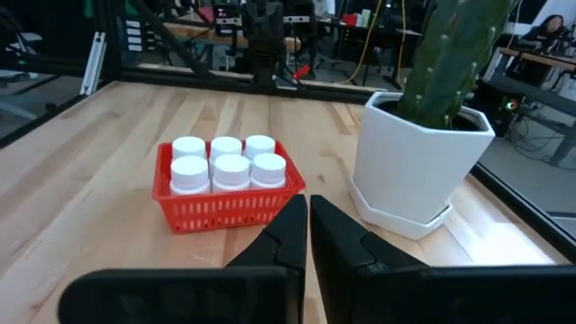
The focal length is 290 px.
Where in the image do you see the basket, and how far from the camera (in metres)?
(228, 200), 0.296 metres

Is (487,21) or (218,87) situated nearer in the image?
(487,21)

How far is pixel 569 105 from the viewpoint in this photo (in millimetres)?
2657

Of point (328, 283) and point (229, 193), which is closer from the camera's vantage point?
point (328, 283)

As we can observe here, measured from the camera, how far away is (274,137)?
54.1cm

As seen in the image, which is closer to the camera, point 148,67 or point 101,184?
point 101,184

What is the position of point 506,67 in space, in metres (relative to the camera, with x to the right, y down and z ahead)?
(2.583, -1.110, 3.399)

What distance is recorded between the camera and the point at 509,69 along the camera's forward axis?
340.4cm

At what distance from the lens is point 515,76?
11.151ft

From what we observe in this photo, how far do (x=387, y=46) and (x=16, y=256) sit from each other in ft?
13.293

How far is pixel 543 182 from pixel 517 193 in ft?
8.779

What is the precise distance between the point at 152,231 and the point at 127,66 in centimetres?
56.9

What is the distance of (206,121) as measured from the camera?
56.1cm

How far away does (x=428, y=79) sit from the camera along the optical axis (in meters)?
0.294

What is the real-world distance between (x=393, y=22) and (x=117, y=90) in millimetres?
3946

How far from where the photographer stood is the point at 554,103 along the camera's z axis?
2.755 metres

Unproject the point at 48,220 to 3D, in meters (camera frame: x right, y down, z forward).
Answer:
(-0.248, 0.062, 0.302)

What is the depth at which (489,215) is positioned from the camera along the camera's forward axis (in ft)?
1.338
